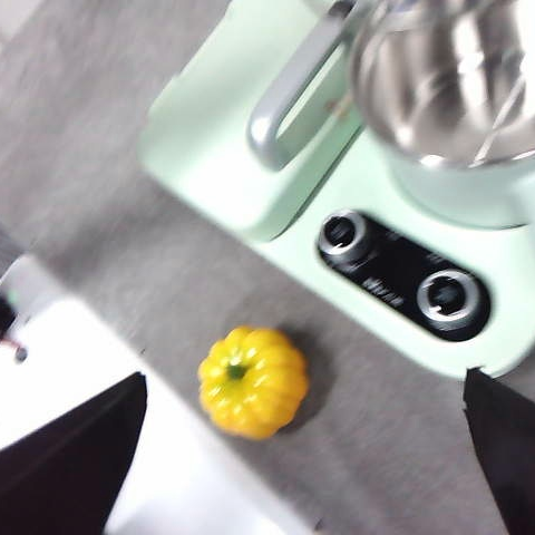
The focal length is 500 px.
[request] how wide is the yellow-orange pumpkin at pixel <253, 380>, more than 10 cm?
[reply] no
